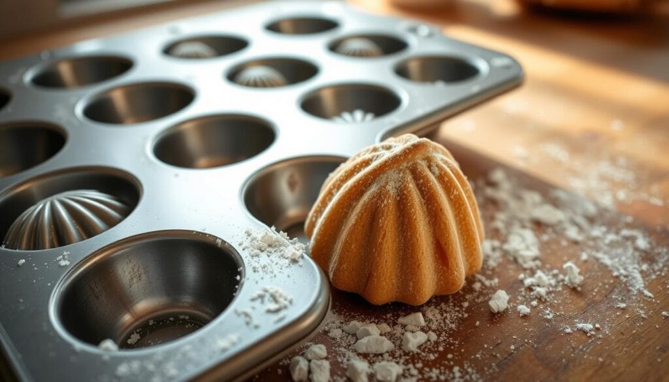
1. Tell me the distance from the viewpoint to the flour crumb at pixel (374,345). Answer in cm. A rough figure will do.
21 cm
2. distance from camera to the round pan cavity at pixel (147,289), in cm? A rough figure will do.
23 cm
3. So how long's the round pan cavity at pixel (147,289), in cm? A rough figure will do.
5 cm
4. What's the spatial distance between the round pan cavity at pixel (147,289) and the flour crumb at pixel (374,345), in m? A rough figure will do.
0.06 m
